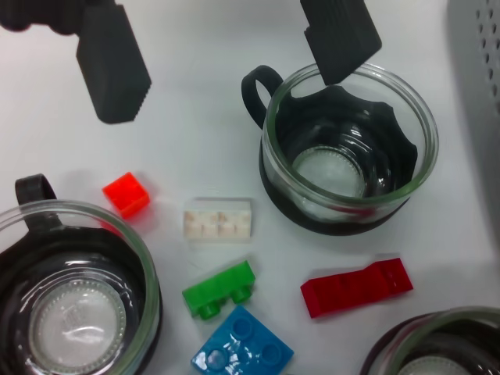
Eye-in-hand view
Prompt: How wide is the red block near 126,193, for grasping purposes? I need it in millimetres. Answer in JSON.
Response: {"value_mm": 15}

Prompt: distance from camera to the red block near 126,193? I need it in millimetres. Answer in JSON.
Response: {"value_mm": 226}

